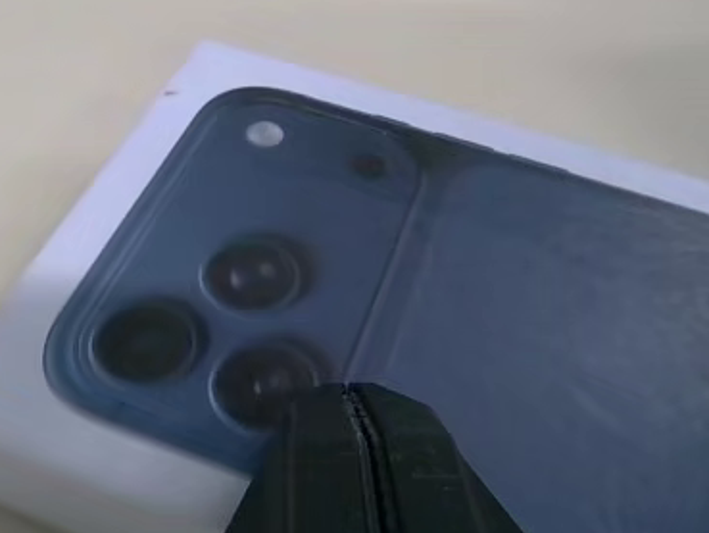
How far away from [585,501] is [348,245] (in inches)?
1.99

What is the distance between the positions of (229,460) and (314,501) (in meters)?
0.030

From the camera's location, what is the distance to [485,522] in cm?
6.9

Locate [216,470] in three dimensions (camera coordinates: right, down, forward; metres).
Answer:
(-0.017, 0.026, 0.093)

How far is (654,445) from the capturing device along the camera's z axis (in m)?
0.104

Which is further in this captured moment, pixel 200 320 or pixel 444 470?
pixel 200 320

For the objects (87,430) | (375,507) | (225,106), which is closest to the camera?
(375,507)

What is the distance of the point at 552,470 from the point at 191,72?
9.5cm

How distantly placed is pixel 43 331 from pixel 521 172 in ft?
0.271

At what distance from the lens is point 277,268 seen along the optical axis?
11.5 cm

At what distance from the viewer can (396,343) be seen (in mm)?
109

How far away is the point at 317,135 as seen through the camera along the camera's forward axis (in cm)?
13.5

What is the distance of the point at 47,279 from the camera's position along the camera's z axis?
4.23 inches

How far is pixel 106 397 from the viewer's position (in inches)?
3.83

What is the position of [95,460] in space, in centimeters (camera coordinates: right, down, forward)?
(-3.3, 2.5, 9.2)

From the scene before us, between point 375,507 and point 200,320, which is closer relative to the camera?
point 375,507

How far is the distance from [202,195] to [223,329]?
2.7 centimetres

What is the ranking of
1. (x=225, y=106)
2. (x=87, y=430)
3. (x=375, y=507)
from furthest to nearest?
(x=225, y=106)
(x=87, y=430)
(x=375, y=507)

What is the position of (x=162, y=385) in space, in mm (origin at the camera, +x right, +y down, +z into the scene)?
(-26, 16, 99)

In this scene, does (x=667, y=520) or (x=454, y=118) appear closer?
(x=667, y=520)

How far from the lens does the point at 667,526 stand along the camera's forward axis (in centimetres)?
9.7

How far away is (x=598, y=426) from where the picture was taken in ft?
0.345

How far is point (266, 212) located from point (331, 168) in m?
0.015
